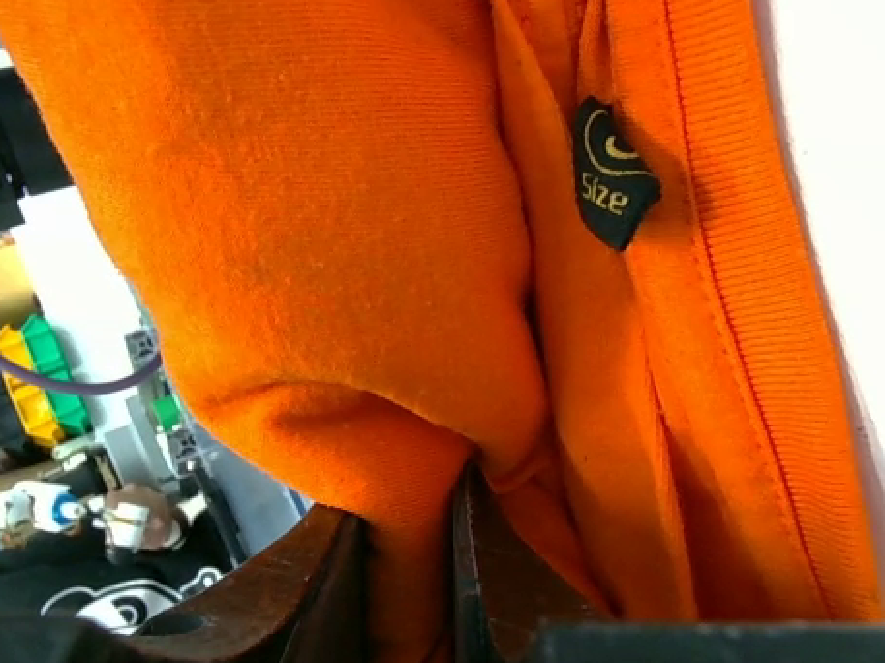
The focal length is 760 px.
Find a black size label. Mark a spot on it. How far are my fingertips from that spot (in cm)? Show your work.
Where the fingertips would meet: at (416, 476), depth ≈ 14.9 cm
Black size label: at (607, 175), depth ≈ 9.6 cm
Ahead = object depth − fingertip depth = 9.6 − 14.9 = -5.3 cm
Right of the fingertips ≈ 2.6 cm
Down from the fingertips ≈ -4.5 cm
Total distance = √(ahead² + right² + down²) = √((-5.3)² + 2.6² + (-4.5)²) = 7.4 cm
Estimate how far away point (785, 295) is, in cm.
9.0
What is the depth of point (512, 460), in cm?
12.8
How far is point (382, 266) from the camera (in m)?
0.103
